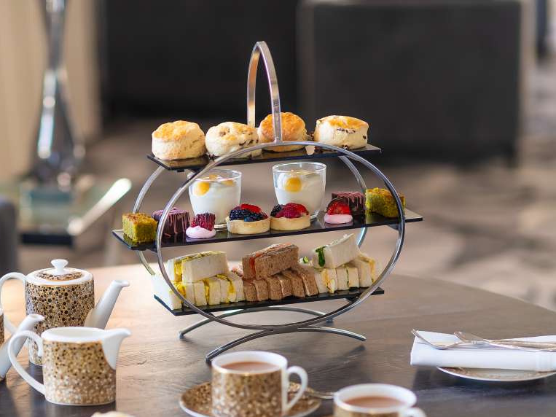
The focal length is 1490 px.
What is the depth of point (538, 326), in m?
1.884
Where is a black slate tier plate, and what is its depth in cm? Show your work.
Location: (275, 233)
Edge pixels: (116, 238), (422, 218)
Span in pixels = √((422 − 116)² + (238 − 218)²) = 307 px
Physical span ≈ 36.7 cm
Depth = focal length × physical span ÷ span in pixels = 1490 × 36.7 ÷ 307 = 178.1 cm
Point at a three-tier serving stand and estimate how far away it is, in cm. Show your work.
Location: (315, 227)
Edge pixels: (267, 46), (267, 334)
Span in pixels = 334 − 46 = 288 px
Physical span ≈ 34.5 cm
Depth = focal length × physical span ÷ span in pixels = 1490 × 34.5 ÷ 288 = 178.5 cm
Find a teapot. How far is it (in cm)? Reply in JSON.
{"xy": [61, 299], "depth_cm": 176.5}
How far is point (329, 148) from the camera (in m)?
1.734
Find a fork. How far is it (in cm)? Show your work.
Location: (475, 343)
Edge pixels: (411, 332), (552, 349)
Span in pixels = √((552 − 411)² + (349 − 332)²) = 142 px
Physical span ≈ 16.7 cm
Depth = focal length × physical span ÷ span in pixels = 1490 × 16.7 ÷ 142 = 175.2 cm
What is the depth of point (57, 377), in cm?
162.9
